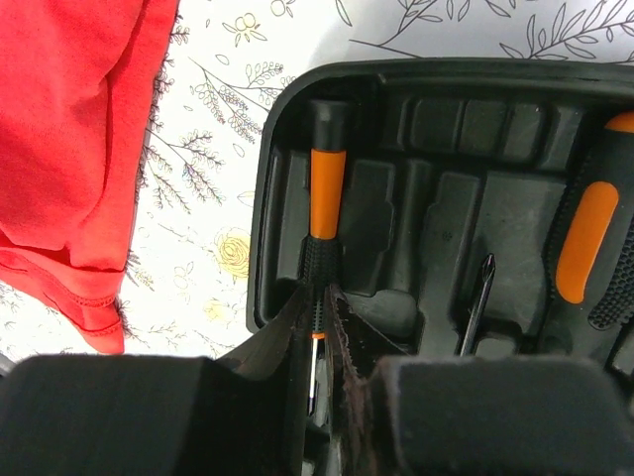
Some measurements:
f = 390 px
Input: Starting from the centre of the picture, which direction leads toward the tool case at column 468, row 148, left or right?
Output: Right
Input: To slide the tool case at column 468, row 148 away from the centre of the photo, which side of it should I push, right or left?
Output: Left
